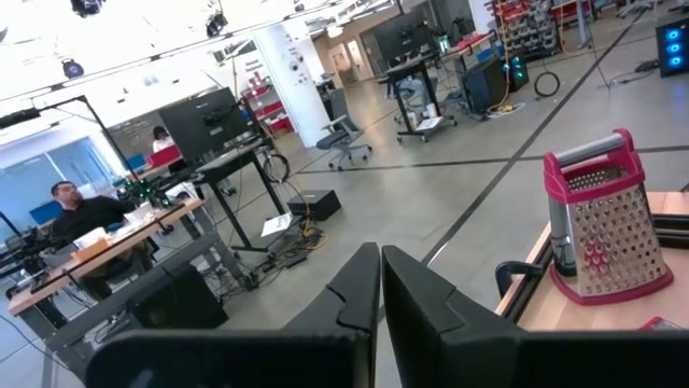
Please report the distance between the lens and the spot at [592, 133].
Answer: 111.8 inches
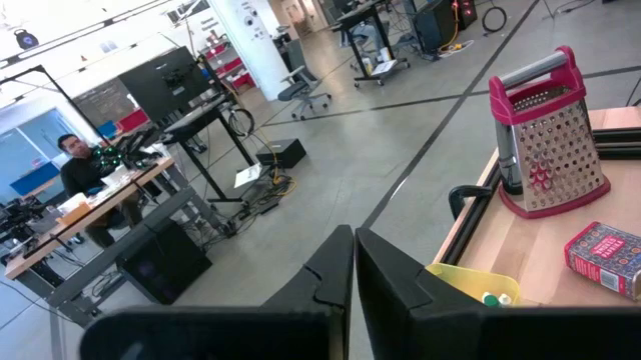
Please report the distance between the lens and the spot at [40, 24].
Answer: 162.0 inches
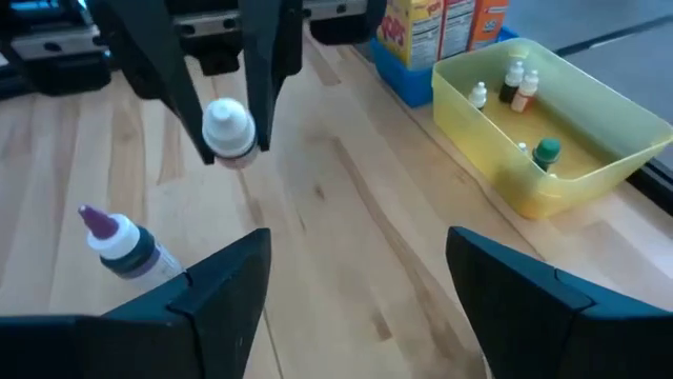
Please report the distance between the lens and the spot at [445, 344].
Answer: 9.9 inches
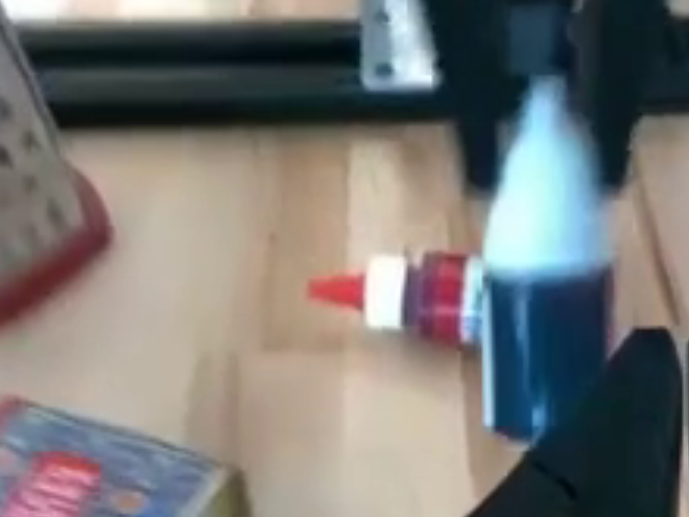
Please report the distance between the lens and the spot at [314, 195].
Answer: 19.1 inches
